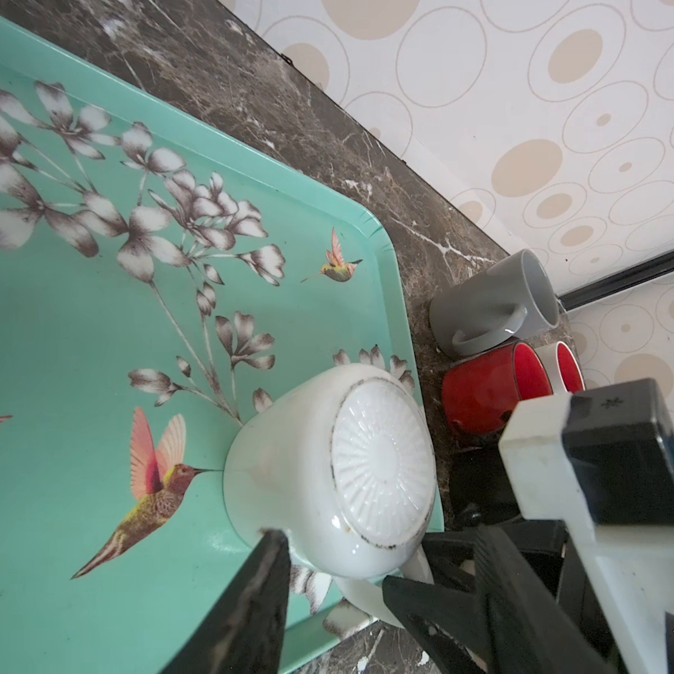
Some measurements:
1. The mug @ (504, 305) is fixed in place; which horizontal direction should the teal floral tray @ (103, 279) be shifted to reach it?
Right.
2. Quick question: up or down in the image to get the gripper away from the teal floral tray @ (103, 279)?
Down.
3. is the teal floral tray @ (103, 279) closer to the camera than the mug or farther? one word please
Closer.
